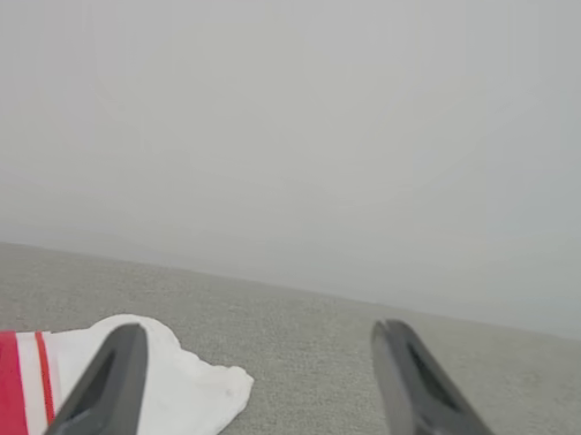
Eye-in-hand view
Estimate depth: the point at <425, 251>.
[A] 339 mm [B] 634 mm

[B] 634 mm

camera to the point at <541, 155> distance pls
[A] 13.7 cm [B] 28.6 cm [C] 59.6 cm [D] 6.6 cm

[C] 59.6 cm

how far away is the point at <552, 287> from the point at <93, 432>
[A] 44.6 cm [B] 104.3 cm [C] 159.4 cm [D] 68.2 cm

[D] 68.2 cm

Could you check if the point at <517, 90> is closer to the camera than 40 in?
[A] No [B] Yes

[B] Yes

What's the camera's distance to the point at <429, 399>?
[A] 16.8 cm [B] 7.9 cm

[B] 7.9 cm

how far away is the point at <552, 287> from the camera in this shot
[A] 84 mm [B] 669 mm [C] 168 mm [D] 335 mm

[B] 669 mm

